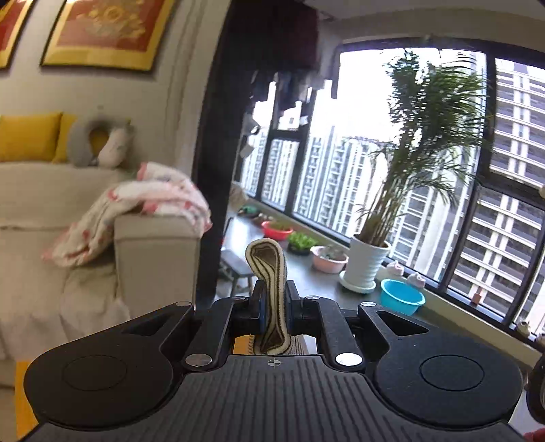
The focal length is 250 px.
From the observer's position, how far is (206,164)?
3.722 feet

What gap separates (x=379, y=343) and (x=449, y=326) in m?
1.990

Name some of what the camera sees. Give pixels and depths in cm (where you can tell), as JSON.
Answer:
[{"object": "striped beige garment", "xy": [269, 269]}, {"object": "blue basin", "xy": [402, 296]}, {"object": "pink blanket", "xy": [153, 192], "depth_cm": 71.7}, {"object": "potted palm", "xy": [371, 258], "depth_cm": 175.7}]

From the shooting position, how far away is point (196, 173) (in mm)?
1107

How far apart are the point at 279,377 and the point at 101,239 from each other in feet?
2.694

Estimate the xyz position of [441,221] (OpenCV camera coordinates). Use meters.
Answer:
(1.325, -0.025, 1.676)

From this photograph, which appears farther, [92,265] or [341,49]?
[341,49]

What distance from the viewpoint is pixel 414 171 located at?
5.221 feet

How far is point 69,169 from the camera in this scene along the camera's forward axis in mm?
866

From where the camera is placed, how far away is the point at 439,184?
4.806 ft

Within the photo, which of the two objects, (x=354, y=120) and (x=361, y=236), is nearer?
(x=361, y=236)

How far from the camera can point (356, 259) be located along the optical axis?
6.003 feet

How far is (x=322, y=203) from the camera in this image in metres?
2.739

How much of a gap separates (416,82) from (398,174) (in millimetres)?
728

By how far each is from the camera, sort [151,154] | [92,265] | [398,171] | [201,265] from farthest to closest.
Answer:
[398,171]
[201,265]
[151,154]
[92,265]

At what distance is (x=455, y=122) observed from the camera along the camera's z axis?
1287 millimetres

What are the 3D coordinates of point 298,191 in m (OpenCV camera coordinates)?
(0.309, -0.391, 2.987)

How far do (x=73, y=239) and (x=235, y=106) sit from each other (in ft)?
3.010
